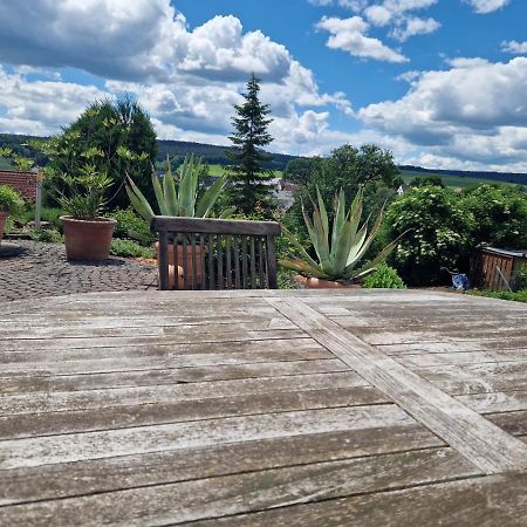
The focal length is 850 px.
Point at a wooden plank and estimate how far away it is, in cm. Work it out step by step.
Position in the image: (214, 226)
Opposite edges: (151, 223), (280, 228)
Size in the image = sqrt((280 - 151)^2 + (228 - 223)^2) = 129 px
True size: about 65.7 cm
Depth = focal length * true size / size in the image = 850 * 65.7 / 129 = 432.9 cm
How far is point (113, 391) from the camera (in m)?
3.135
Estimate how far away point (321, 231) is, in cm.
633.4
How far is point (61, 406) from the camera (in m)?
3.065
